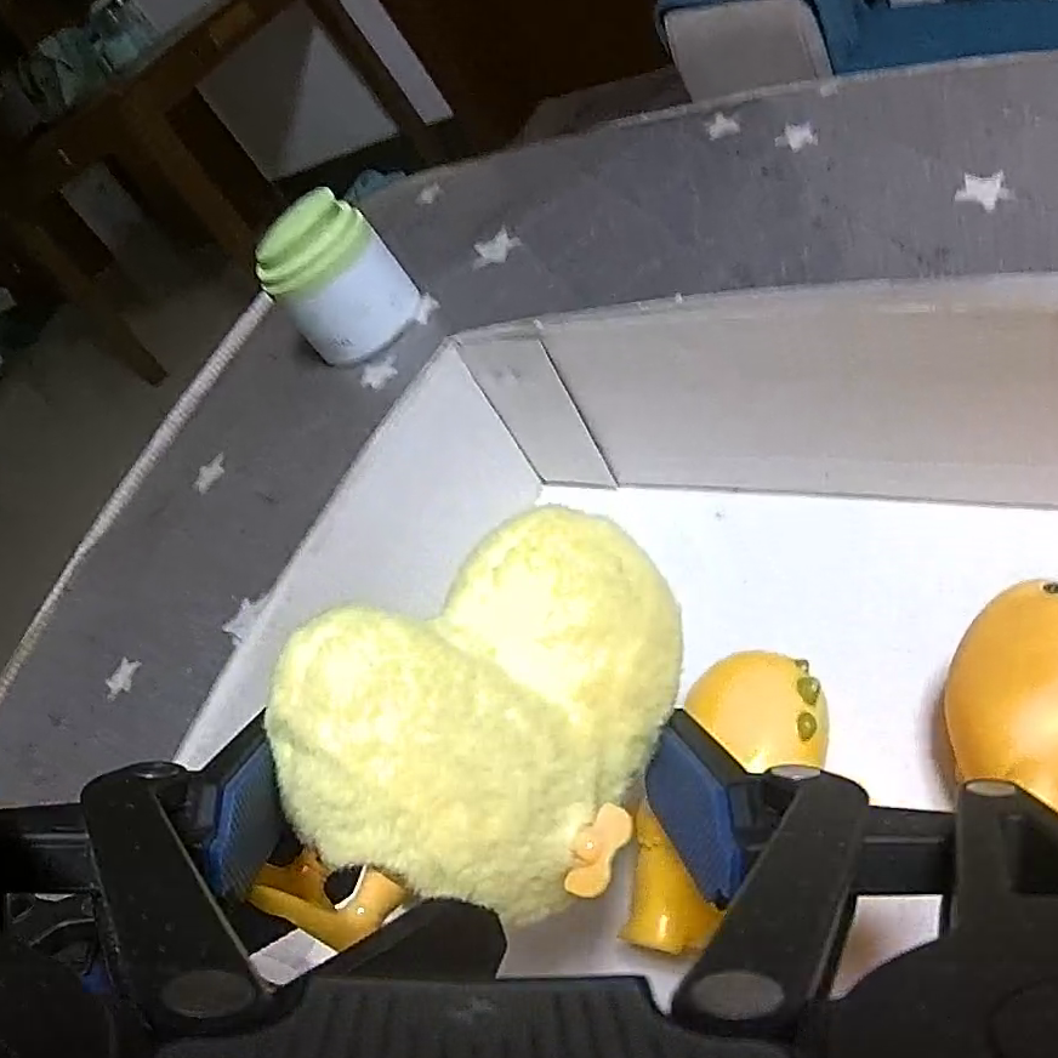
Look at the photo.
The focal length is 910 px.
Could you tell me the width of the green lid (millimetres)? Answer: 59 mm.
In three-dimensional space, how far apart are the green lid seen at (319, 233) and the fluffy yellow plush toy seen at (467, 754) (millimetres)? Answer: 357 mm.
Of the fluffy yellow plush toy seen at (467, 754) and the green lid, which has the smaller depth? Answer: The fluffy yellow plush toy.
